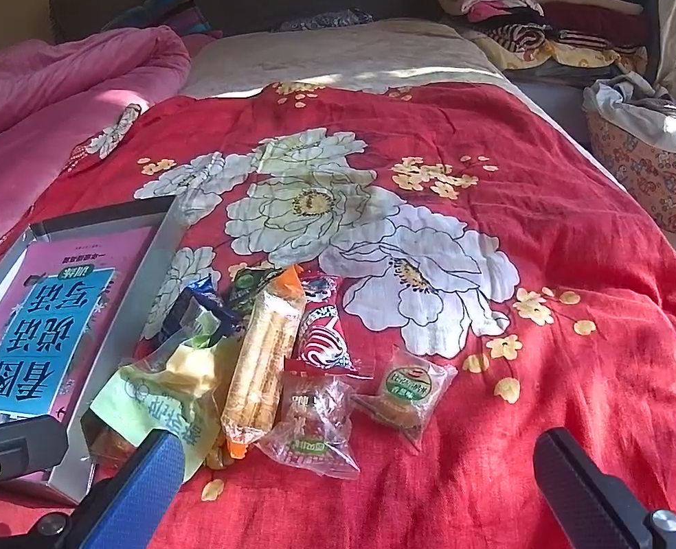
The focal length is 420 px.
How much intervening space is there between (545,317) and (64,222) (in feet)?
1.641

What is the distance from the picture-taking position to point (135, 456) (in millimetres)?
91

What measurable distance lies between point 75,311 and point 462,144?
0.460 metres

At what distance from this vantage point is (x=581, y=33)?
1.255 m

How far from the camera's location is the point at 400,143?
0.498 metres

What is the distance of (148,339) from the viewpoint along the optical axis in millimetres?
304

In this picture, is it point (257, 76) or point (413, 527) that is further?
point (257, 76)

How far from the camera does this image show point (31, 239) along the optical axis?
0.419 m

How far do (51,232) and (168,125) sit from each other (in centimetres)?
30.9

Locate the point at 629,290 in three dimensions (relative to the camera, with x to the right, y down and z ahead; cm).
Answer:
(23.3, 0.8, 28.1)

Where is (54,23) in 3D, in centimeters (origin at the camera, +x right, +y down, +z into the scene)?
(-161.9, -146.2, 167.5)

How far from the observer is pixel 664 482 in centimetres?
16.2

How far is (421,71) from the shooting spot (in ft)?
2.753

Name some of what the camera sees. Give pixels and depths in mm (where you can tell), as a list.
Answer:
- orange tube pack [264, 359]: 213 mm
- flowered basket [662, 173]: 989 mm
- shallow grey box [164, 235]: 362 mm
- pink quilt [9, 119]

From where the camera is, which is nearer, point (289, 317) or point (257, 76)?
point (289, 317)

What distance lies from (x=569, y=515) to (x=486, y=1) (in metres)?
1.734

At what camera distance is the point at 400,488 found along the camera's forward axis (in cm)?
19.3

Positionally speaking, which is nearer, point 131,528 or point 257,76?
point 131,528
